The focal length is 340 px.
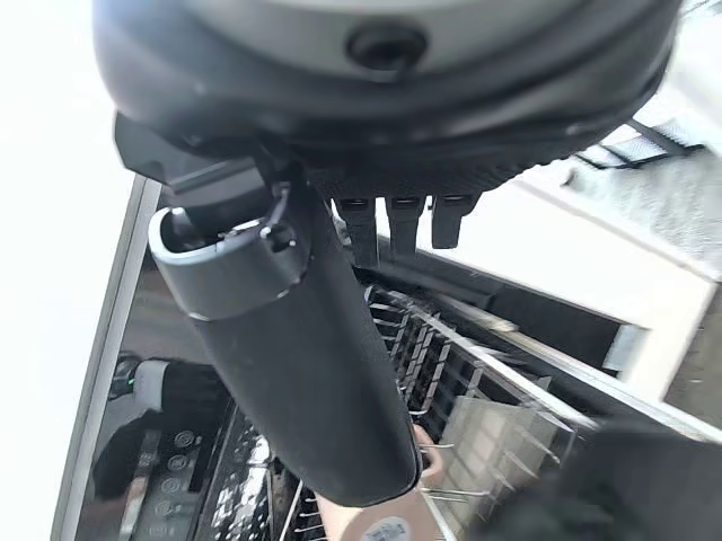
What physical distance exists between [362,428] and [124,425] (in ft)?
0.966

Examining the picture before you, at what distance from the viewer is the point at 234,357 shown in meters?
0.066

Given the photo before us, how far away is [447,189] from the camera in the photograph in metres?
0.079

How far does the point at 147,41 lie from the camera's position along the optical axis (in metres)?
0.044

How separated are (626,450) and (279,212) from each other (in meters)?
0.128

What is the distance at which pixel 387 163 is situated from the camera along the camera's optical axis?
2.58 inches

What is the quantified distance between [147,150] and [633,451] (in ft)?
0.496

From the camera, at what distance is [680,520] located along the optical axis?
0.401ft

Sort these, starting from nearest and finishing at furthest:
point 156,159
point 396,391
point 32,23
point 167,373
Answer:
1. point 156,159
2. point 396,391
3. point 32,23
4. point 167,373

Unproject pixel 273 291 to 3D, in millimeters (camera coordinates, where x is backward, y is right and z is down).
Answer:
(-61, -15, 2)

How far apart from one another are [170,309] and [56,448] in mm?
119

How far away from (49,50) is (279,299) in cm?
28.1

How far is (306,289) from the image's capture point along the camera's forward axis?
0.064 metres

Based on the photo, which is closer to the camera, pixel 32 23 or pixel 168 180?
pixel 168 180

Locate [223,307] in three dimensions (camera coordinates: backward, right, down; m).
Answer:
(-0.060, -0.024, 0.004)

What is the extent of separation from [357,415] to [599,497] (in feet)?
0.301

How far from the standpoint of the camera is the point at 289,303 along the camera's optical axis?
0.207ft

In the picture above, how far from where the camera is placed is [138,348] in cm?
27.7

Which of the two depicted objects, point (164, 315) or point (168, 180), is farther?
point (164, 315)

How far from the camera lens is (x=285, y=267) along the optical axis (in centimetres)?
6.0

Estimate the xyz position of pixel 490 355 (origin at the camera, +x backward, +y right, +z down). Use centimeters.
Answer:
(-29.1, 11.2, 6.3)

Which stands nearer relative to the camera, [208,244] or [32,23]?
[208,244]

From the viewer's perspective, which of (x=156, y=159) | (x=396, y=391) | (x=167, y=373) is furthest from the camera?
(x=167, y=373)
